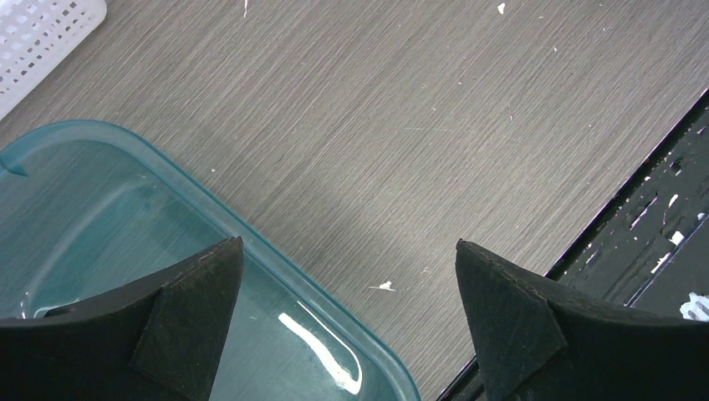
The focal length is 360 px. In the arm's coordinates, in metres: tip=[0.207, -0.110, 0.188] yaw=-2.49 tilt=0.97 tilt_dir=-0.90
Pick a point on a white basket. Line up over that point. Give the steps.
White basket: at (45, 25)
Going straight down, the gripper lands at: (356, 242)
Offset right in the image ~ -0.274 m
Offset up in the image ~ 0.190 m
Image right, in the arm's axes = (cos(yaw), sin(yaw)) = (cos(-2.49), sin(-2.49)) = (-0.795, -0.606)
Image up, in the arm's axes = (-sin(yaw), cos(yaw)) = (0.606, -0.795)
Move = offset right * image right + offset up * image up = -0.274 * (-0.795, -0.606) + 0.190 * (0.606, -0.795) = (0.333, 0.015) m
Goal = tip + move = (0.207, -0.110) + (0.333, 0.015) = (0.540, -0.095) m
Distance to move = sqrt(0.333**2 + 0.015**2) = 0.333 m
Already lined up (within 0.02 m)? 0.333 >= 0.02, so no
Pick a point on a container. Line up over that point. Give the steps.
Container: at (109, 215)
Going straight down, the gripper lands at: (356, 242)
Offset right in the image ~ -0.224 m
Offset up in the image ~ 0.024 m
Image right, in the arm's axes = (cos(yaw), sin(yaw)) = (cos(-2.49), sin(-2.49)) = (-0.795, -0.606)
Image up, in the arm's axes = (-sin(yaw), cos(yaw)) = (0.606, -0.795)
Move = offset right * image right + offset up * image up = -0.224 * (-0.795, -0.606) + 0.024 * (0.606, -0.795) = (0.193, 0.117) m
Goal = tip + move = (0.207, -0.110) + (0.193, 0.117) = (0.400, 0.007) m
Distance to move = sqrt(0.193**2 + 0.117**2) = 0.226 m
Already lined up (within 0.02 m)? 0.226 >= 0.02, so no
